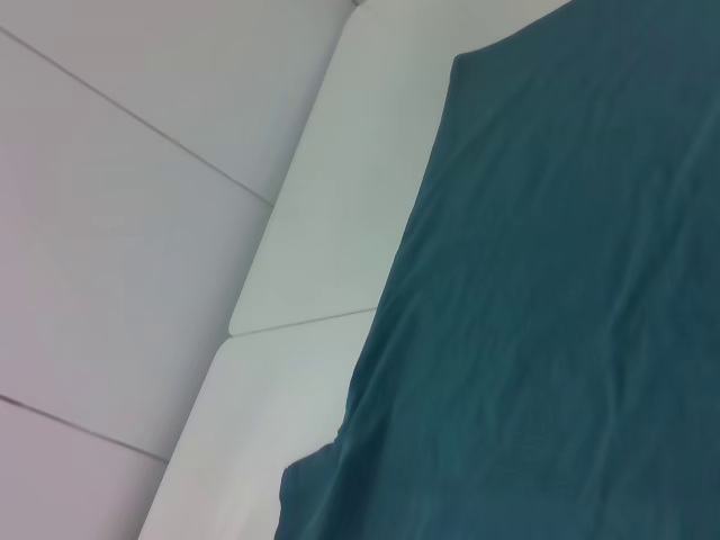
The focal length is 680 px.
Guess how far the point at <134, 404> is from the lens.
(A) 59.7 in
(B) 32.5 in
B
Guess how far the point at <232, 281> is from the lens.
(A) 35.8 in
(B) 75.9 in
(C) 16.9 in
A
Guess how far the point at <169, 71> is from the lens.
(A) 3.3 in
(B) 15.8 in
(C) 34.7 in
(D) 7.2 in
C
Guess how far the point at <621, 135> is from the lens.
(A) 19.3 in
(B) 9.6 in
A
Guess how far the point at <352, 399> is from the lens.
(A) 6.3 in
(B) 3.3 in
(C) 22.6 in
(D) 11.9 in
C
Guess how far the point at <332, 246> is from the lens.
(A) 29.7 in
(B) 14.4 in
A
